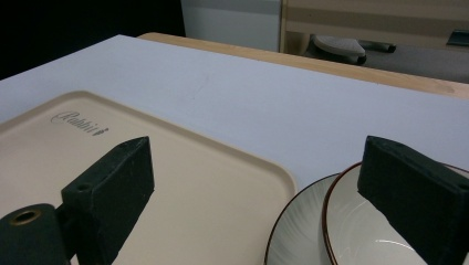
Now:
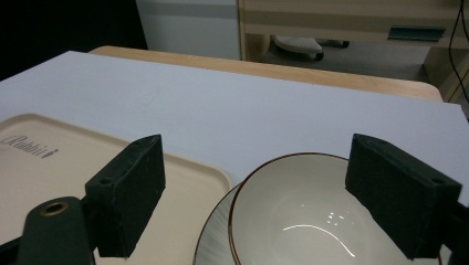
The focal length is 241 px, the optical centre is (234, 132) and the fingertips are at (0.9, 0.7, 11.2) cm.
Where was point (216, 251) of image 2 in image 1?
[287, 259]
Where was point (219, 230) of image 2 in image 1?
[289, 236]
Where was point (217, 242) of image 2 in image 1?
[287, 250]
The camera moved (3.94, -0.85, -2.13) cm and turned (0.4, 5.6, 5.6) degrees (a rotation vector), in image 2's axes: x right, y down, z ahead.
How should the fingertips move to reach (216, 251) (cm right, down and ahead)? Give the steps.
Match in image 1: (287, 259)
Lens distortion: small
With the camera's turn undone = (287, 259) rotated by (-0.4, -5.6, -5.6) degrees = (275, 254)
Shift in x = 275 - 216 = 59 px
Pixels from centre = 275 - 234 = 41 px
Depth = (focal length × move right - pixels from centre × move ahead) / shift = (241 × 3.94 - 41 × (-2.13)) / 59 = (949.54 - (-87.33)) / 59 = 1036.87 / 59 = 17.6 cm
Right of the camera = (x - centre x) × depth / focal length = (216 - 234) × 17.6 / 241 = -1.3 cm
Down from the camera = (y - centre y) × depth / focal length = (251 - 132) × 17.6 / 241 = 8.7 cm
Offset = (right, down, depth) - fingertips = (-1.3, 8.7, 17.6) - (0.9, 0.7, 11.2) = (-2.2, 8.0, 6.4) cm
Between the fingers? no
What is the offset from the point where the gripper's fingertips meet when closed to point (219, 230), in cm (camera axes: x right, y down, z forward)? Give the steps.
Match in image 1: (289, 236)
Lens distortion: small
With the camera's turn undone = (289, 236) rotated by (-0.4, -5.6, -5.6) degrees = (275, 231)
Shift in x = 275 - 219 = 56 px
Pixels from centre = 275 - 234 = 41 px
Depth = (focal length × move right - pixels from centre × move ahead) / shift = (241 × 3.94 - 41 × (-2.13)) / 56 = (949.54 - (-87.33)) / 56 = 1036.87 / 56 = 18.5 cm
Right of the camera = (x - centre x) × depth / focal length = (219 - 234) × 18.5 / 241 = -1.2 cm
Down from the camera = (y - centre y) × depth / focal length = (230 - 132) × 18.5 / 241 = 7.5 cm
Offset = (right, down, depth) - fingertips = (-1.2, 7.5, 18.5) - (0.9, 0.7, 11.2) = (-2.1, 6.8, 7.3) cm
Between the fingers? no
